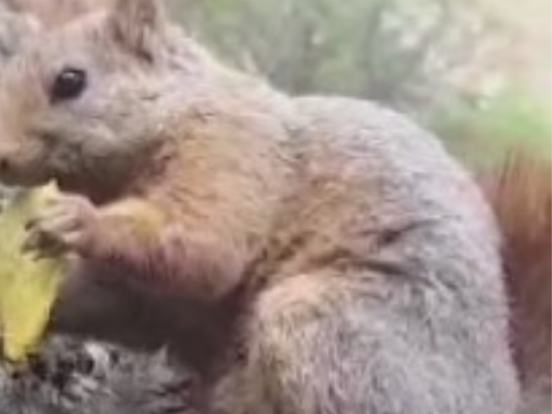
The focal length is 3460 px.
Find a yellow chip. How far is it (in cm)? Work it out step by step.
Position in the image: (13, 276)
Edge pixels: (11, 199), (14, 361)
Span in the image = sqrt((14 - 11)^2 + (361 - 199)^2) = 162 px
Actual span: about 4.4 cm
Distance = focal length * actual span / span in the image = 3460 * 4.4 / 162 = 94.0 cm
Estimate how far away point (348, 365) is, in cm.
91.7
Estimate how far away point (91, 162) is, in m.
0.94
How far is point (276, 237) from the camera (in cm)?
94.2
